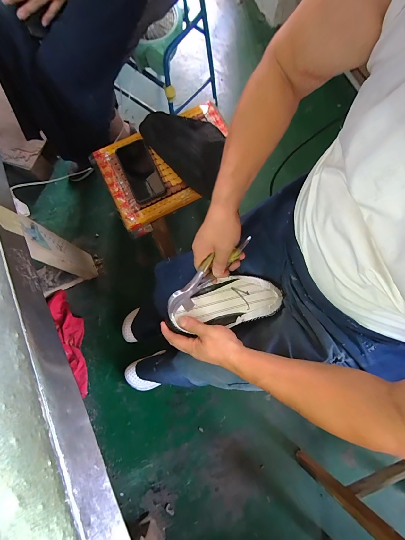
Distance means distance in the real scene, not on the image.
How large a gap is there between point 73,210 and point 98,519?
3.755ft

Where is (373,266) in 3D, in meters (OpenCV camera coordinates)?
(0.193, -0.004, 0.281)

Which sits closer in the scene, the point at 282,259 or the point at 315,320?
the point at 315,320

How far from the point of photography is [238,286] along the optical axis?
47.3cm

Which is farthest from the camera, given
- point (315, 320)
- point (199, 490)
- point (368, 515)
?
point (199, 490)

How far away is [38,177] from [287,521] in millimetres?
1732

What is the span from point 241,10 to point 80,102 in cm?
134.4

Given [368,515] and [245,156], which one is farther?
[368,515]

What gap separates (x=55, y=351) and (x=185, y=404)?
74.2 cm

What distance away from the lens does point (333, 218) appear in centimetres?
32.3

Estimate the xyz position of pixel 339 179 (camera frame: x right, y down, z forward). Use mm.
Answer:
(170, -112, 313)

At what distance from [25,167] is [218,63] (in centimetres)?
110.5

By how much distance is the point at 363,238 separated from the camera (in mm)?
293

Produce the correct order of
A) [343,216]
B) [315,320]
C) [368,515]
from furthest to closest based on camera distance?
[368,515] → [315,320] → [343,216]

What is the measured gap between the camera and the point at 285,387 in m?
0.355

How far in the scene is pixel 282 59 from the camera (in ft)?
1.082

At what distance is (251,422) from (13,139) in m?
1.571

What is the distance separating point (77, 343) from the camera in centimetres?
101.4

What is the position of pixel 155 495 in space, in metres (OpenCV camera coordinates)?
(-0.167, 0.814, 0.898)

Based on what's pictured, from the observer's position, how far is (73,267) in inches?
34.82

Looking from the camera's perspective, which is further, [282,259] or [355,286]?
[282,259]

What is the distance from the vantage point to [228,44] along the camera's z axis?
1.441m

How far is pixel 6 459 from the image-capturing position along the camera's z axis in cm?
30.5
